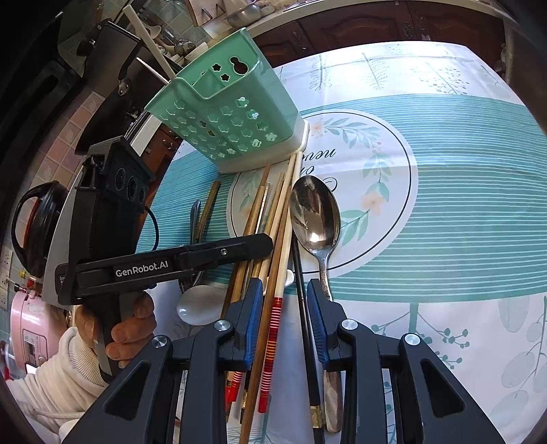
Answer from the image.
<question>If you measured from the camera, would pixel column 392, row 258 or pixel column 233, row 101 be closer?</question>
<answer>pixel column 392, row 258</answer>
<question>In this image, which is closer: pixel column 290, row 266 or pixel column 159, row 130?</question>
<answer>pixel column 290, row 266</answer>
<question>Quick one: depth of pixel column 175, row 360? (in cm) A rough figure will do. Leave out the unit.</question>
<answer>7</answer>
